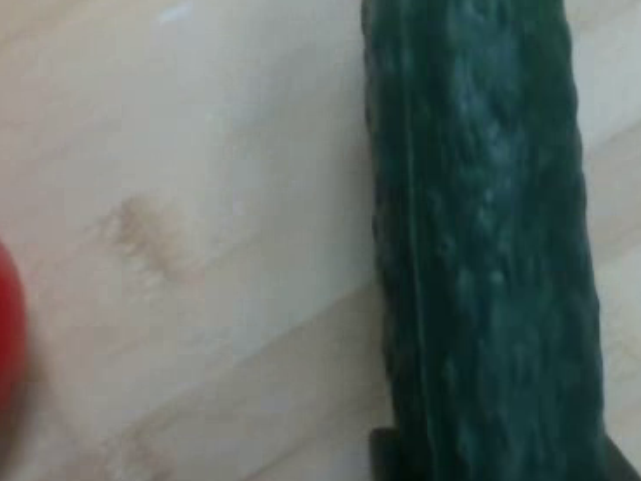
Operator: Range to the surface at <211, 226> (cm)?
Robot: 25 cm.
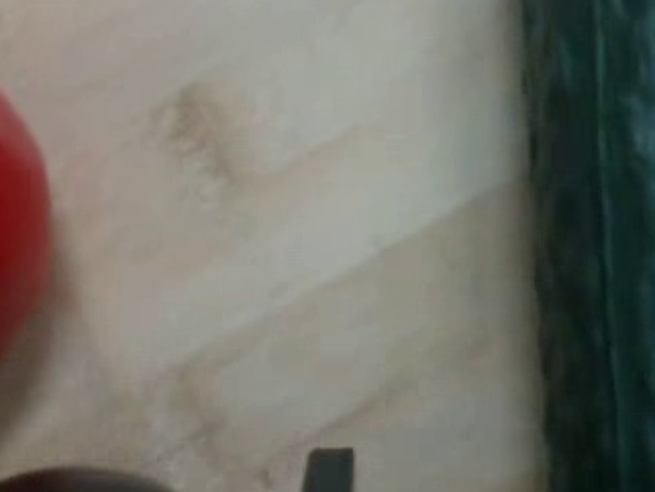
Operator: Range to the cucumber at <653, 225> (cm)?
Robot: 19 cm.
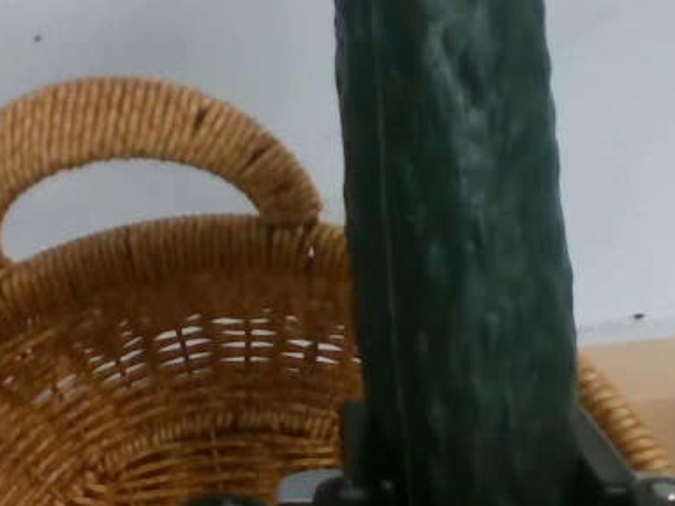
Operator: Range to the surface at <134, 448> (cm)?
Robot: 34 cm.
